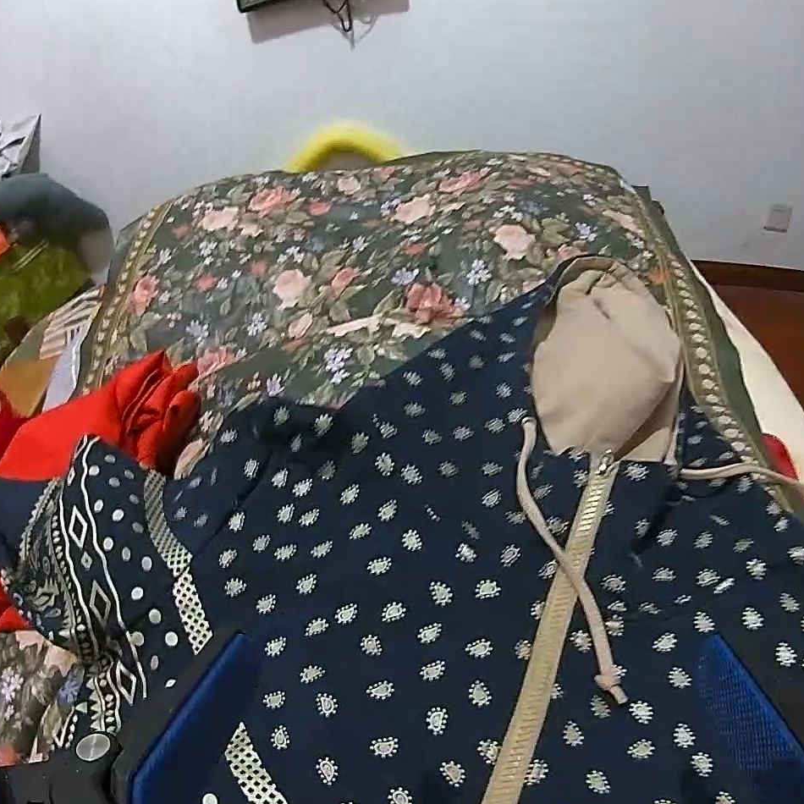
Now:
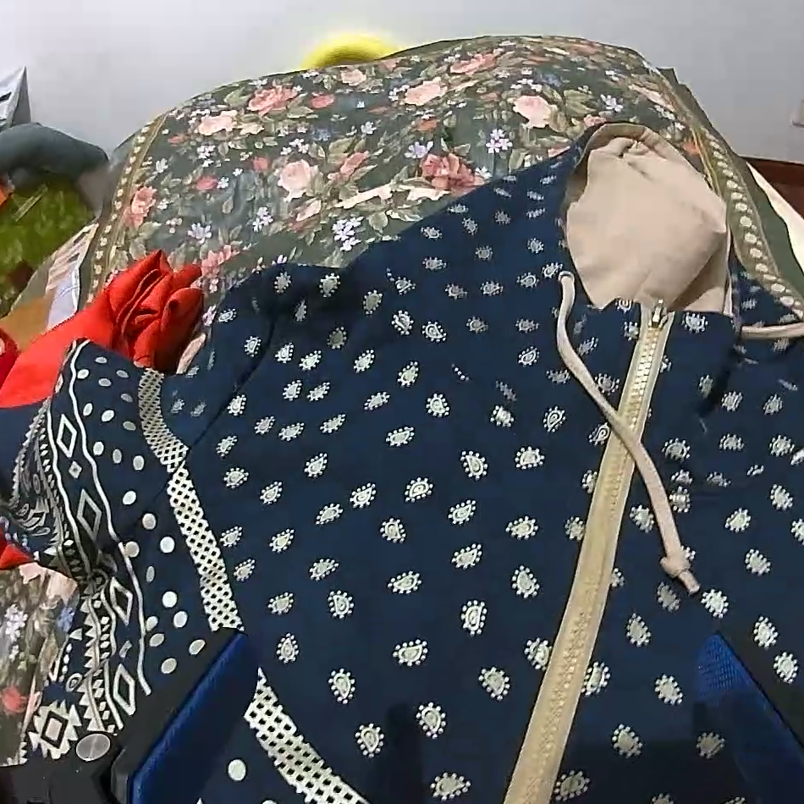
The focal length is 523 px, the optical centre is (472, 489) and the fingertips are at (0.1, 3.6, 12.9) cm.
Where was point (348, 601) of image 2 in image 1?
[333, 703]
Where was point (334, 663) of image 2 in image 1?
[320, 752]
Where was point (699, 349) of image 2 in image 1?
[639, 495]
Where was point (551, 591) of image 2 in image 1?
[501, 701]
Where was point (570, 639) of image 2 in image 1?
[516, 740]
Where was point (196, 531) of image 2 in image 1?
[198, 630]
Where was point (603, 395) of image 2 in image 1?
[552, 536]
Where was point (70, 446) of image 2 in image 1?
[81, 537]
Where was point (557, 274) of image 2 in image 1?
[521, 420]
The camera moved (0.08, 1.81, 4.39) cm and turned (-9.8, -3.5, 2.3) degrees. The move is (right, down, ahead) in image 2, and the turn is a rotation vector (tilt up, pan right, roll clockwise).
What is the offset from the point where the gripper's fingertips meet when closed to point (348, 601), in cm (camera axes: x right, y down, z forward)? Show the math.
Match in image 1: (333, 703)
Lens distortion: too large to triangulate
Depth by eye: about 19.4 cm
Right of the camera: about -4.8 cm
Down from the camera: about 4.3 cm
From the fingertips = (right, down, depth) - fingertips = (-4.8, 4.3, 19.4) - (0.1, 3.6, 12.9) = (-4.9, 0.7, 6.5) cm
Between the fingers? no
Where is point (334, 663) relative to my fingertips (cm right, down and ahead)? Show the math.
Match in image 1: (320, 752)
Lens distortion: too large to triangulate
Depth by eye: about 18.1 cm
Right of the camera: about -5.1 cm
Down from the camera: about 6.5 cm
From the fingertips = (right, down, depth) - fingertips = (-5.1, 6.5, 18.1) - (0.1, 3.6, 12.9) = (-5.2, 2.9, 5.2) cm
Between the fingers? no
